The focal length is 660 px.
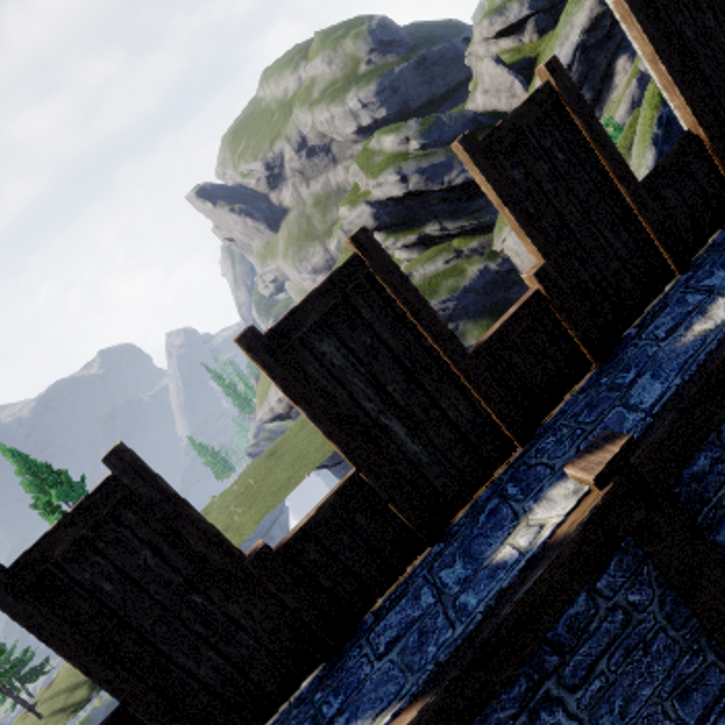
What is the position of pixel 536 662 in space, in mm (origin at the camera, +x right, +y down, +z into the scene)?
(1088, 1844, 3996)

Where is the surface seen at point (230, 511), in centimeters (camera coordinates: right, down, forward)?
(-1089, 1263, 5754)

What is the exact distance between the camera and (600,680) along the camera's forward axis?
414cm

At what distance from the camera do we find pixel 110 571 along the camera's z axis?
166 inches

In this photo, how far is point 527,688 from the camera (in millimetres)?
3989

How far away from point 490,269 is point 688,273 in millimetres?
46471

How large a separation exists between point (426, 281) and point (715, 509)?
160ft

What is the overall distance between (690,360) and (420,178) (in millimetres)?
48342

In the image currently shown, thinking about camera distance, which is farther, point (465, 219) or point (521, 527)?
point (465, 219)

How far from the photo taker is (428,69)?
72162 mm

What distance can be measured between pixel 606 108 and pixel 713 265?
4749 cm

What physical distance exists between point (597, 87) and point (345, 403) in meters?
49.0

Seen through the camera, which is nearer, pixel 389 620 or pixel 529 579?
pixel 529 579

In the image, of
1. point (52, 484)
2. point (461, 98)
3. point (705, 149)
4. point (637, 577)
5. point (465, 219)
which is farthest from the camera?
point (461, 98)

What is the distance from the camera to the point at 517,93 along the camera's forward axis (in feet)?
167

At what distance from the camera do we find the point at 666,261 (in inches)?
209

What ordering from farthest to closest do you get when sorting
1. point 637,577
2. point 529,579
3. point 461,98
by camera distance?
point 461,98 → point 637,577 → point 529,579

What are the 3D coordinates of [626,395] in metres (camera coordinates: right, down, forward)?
(1.89, 0.23, 4.52)

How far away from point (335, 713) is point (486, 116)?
54253mm

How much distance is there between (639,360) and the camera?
4756 millimetres

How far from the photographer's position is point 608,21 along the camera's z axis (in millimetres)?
42774

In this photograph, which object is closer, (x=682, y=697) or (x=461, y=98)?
(x=682, y=697)

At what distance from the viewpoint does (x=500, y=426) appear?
4951 millimetres
